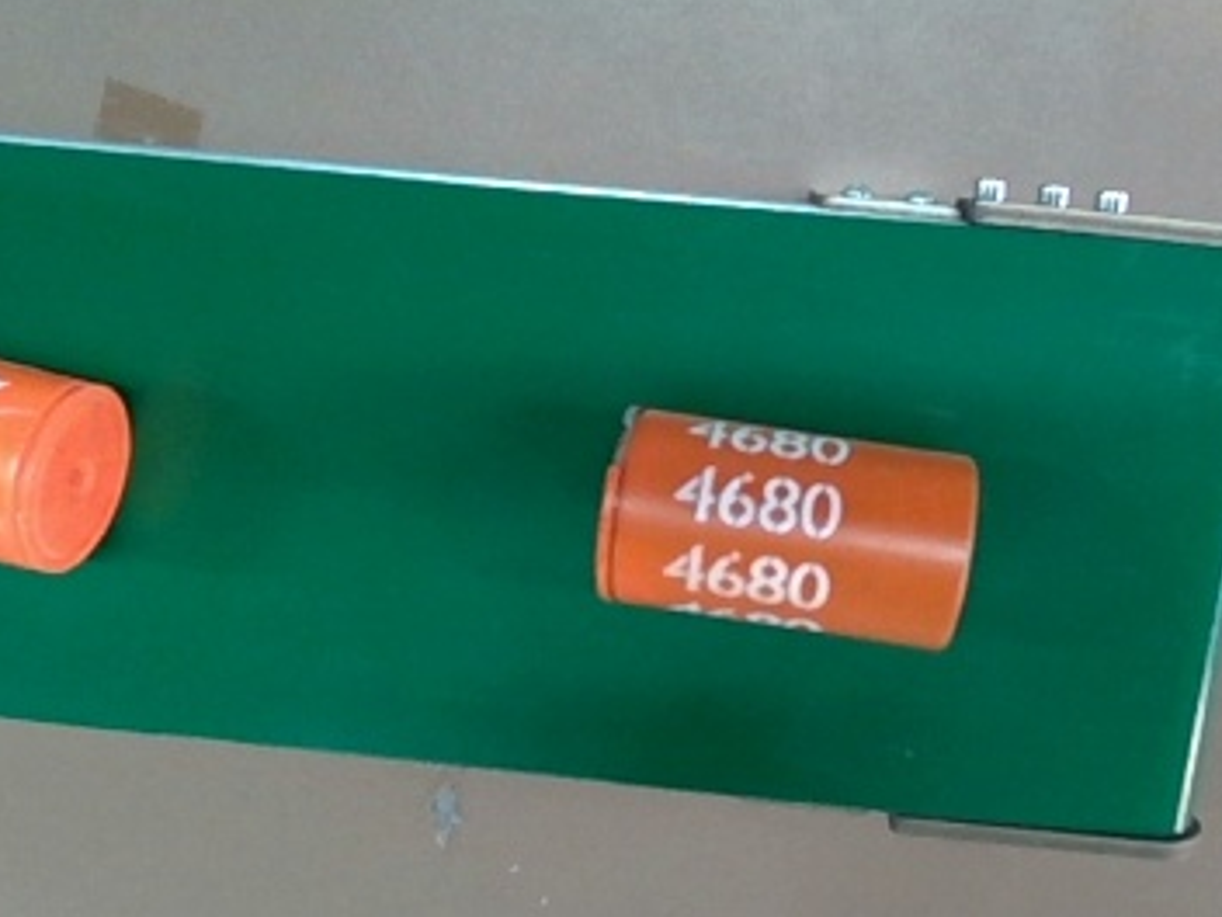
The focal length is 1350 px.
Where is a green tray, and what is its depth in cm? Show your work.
Position in the image: (380, 373)
Opposite edges: (400, 753), (464, 180)
Span in pixels = √((464 − 400)² + (753 − 180)²) = 577 px
Physical span ≈ 14.6 cm
Distance from the camera = focal length × physical span ÷ span in pixels = 1350 × 14.6 ÷ 577 = 34.2 cm
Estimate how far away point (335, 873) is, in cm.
44.0
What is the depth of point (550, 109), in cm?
37.7
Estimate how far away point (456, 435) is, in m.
0.327
